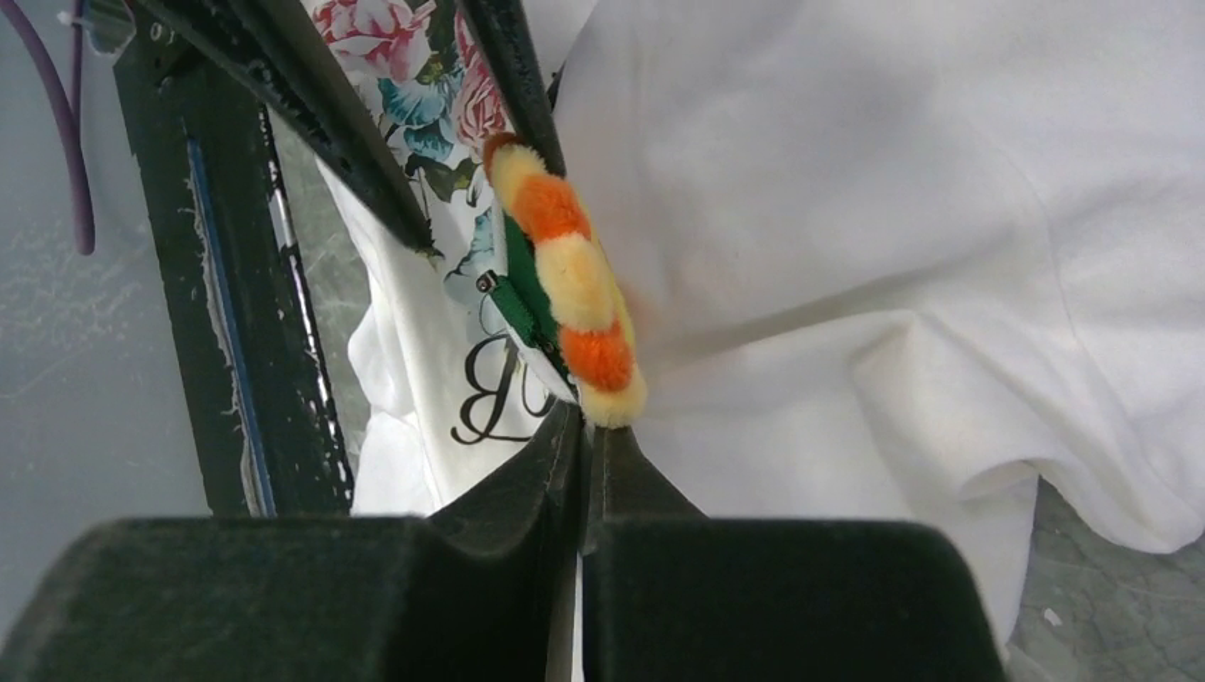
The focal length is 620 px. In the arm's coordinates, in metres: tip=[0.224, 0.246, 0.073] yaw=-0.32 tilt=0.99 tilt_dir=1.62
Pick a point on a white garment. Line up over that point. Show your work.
White garment: pixel (888, 181)
Going straight down, the gripper lands at: (676, 401)
Offset right in the picture ≈ 0.063 m
Offset up in the picture ≈ 0.062 m
Picture right, in the arm's axes = (cos(yaw), sin(yaw)) = (cos(-0.32), sin(-0.32)) = (0.949, -0.315)
Picture up, in the arm's axes = (-sin(yaw), cos(yaw)) = (0.315, 0.949)
Move = offset right × picture right + offset up × picture up = 0.063 × (0.949, -0.315) + 0.062 × (0.315, 0.949) = (0.079, 0.039) m
Goal = tip + move = (0.224, 0.246) + (0.079, 0.039) = (0.303, 0.285) m
Length of the move = √(0.079² + 0.039²) = 0.088 m
Lined up already (within 0.02 m)? 0.088 ≥ 0.02, so no
